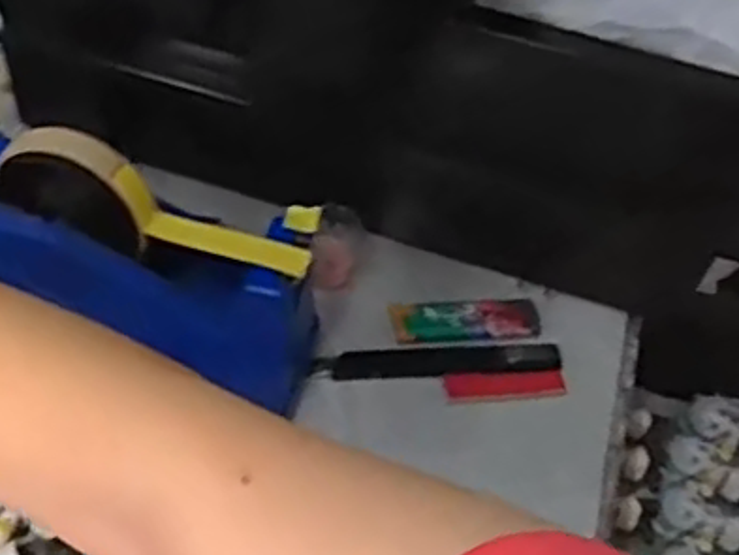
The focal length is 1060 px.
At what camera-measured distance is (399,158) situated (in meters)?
0.564

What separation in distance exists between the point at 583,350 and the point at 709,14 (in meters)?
0.200

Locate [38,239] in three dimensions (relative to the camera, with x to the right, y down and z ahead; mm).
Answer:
(-153, -17, 476)

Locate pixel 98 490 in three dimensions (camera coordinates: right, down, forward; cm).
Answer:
(-8.2, 6.4, 31.5)

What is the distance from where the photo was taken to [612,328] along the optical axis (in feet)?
1.905

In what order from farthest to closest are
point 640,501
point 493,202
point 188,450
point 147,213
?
1. point 640,501
2. point 493,202
3. point 147,213
4. point 188,450

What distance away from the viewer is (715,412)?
0.667m

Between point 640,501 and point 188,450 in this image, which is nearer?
point 188,450

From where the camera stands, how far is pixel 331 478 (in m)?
0.299

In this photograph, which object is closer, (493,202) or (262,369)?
(262,369)

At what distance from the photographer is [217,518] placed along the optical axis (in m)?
0.295

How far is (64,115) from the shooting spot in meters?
0.613

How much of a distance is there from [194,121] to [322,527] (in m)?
0.333

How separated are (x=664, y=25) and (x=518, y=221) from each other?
0.164 meters

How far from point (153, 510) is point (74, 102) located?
35.2 cm

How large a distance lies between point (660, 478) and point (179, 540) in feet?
1.367

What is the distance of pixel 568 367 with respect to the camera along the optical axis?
56.2 cm

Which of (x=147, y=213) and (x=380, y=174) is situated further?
(x=380, y=174)

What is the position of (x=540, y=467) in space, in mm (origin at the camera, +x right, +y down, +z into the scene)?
(83, 94, 537)

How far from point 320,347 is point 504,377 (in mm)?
98

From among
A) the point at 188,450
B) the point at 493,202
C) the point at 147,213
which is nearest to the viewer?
the point at 188,450

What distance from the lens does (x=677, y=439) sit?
0.658 m

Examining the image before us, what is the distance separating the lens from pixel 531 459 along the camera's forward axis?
0.539 meters
